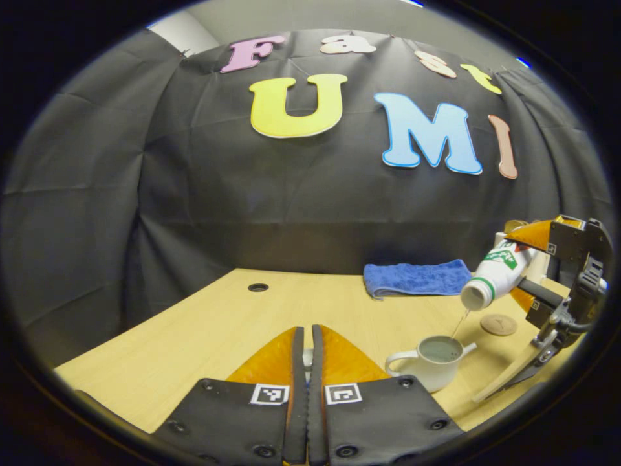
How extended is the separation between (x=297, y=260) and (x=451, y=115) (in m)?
0.85

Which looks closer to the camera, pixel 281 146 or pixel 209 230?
pixel 281 146

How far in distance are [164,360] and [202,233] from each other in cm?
54.9

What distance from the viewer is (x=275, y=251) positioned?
68.2 cm

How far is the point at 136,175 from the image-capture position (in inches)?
22.27

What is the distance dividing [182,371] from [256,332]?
16.3 cm

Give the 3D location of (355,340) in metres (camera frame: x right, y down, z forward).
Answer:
(0.079, 0.210, 0.303)

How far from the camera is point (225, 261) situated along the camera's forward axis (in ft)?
2.33

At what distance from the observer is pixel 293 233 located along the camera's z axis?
651 mm

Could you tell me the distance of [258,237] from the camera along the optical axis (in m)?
0.67

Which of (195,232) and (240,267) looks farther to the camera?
(240,267)

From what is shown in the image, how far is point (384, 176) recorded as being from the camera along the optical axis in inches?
22.96

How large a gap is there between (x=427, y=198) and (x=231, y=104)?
783mm

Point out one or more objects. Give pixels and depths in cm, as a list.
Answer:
- tabletop (200, 330): 29.6 cm

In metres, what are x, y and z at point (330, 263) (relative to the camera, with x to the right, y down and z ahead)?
(0.067, 0.114, 0.676)

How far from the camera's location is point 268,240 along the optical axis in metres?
0.67

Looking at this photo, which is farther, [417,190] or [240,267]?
[240,267]

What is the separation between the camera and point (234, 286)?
1.797ft
